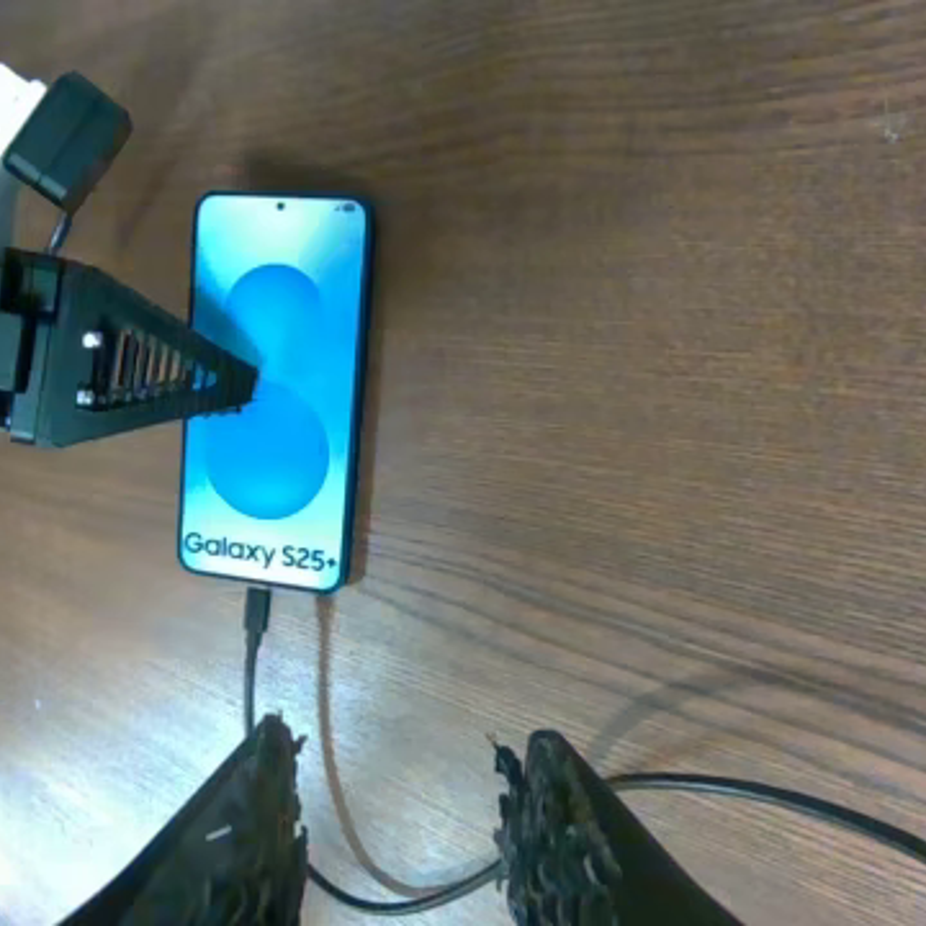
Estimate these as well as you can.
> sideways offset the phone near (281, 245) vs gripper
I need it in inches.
2.2 inches left.
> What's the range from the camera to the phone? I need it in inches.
About 13.2 inches.
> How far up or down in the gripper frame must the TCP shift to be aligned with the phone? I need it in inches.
0.4 inches up.
